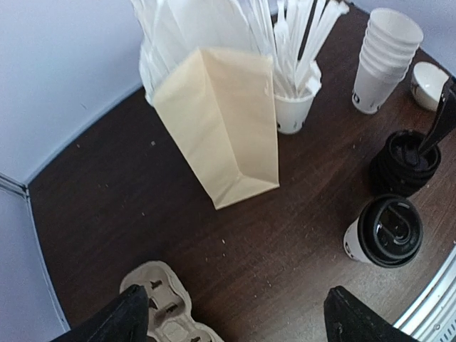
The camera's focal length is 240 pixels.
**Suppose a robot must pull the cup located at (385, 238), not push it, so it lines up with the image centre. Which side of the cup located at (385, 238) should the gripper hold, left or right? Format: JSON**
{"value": "left"}

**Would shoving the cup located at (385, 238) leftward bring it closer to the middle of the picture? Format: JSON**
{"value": "yes"}

